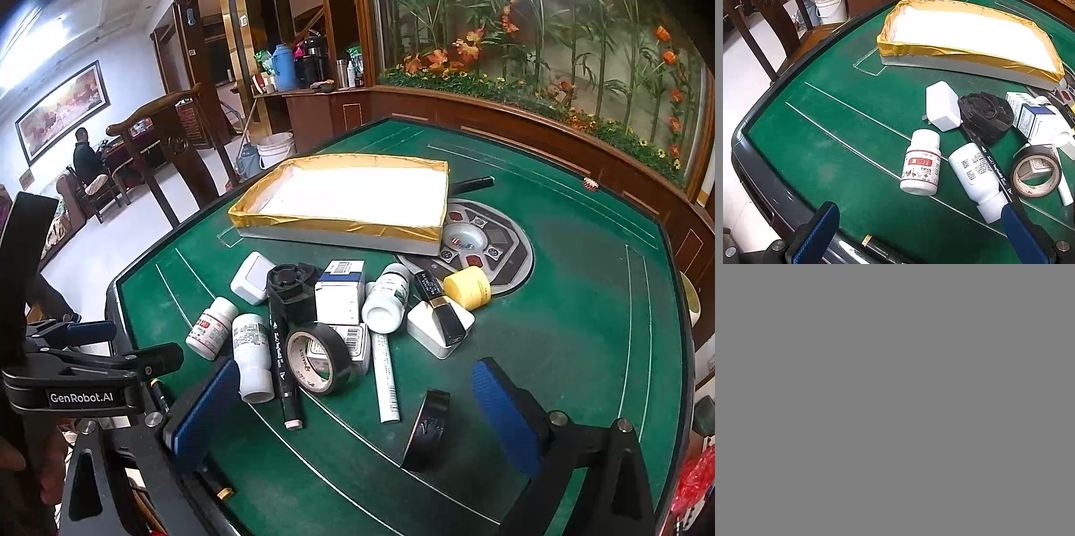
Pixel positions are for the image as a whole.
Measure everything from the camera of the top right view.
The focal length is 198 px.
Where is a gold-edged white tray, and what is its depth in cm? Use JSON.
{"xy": [968, 35], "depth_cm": 32.3}
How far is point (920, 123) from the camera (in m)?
0.239
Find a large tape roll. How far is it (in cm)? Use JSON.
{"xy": [1036, 170], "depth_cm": 18.2}
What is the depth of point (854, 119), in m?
0.238
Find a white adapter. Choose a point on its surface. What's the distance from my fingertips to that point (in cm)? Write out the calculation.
Where the fingertips would meet: at (920, 197), depth ≈ 13.1 cm
White adapter: at (943, 106), depth ≈ 20.2 cm
Ahead = object depth - fingertip depth = 20.2 - 13.1 = 7.1 cm
Right of the fingertips ≈ 2.4 cm
Down from the fingertips ≈ -7.6 cm
Distance = √(ahead² + right² + down²) = √(7.1² + 2.4² + (-7.6)²) = 10.7 cm
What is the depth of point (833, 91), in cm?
25.7
